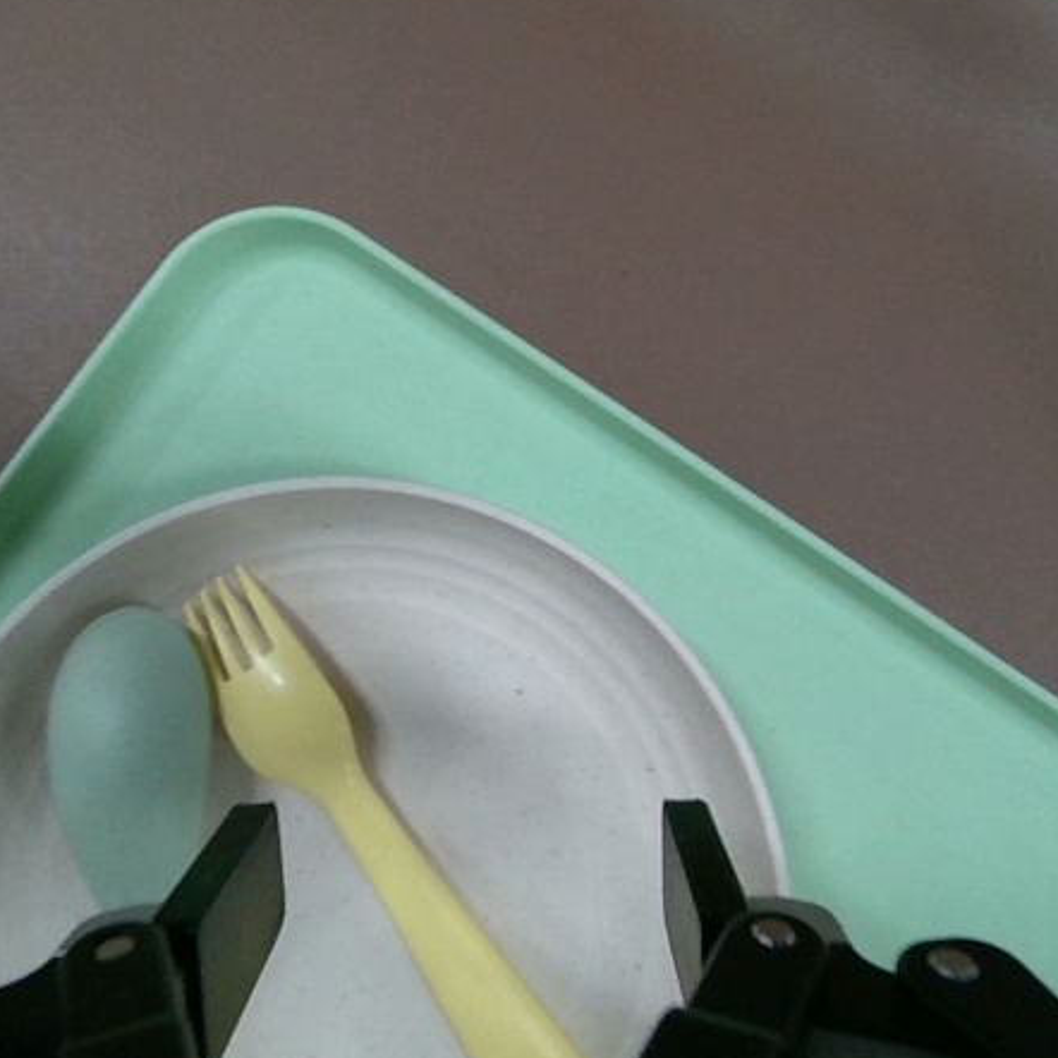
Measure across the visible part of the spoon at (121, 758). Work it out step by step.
Real size ≈ 3.4 cm
Edges: (46, 758), (209, 758)
Size in the image = 209 - 46 = 163 px
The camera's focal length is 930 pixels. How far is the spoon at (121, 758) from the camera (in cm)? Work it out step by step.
Distance from the camera = focal length * real size / size in the image = 930 * 3.4 / 163 = 19.4 cm
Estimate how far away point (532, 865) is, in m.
0.221
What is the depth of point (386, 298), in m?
0.243
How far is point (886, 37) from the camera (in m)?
0.261
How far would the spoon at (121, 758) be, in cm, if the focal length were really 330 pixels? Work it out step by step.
Distance from the camera = focal length * real size / size in the image = 330 * 3.4 / 163 = 6.9 cm
